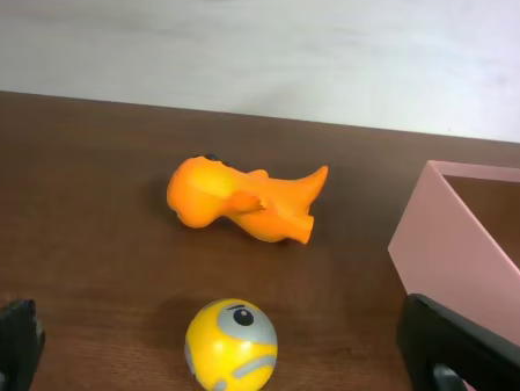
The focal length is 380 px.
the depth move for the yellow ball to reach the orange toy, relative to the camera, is farther
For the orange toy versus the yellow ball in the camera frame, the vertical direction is up.
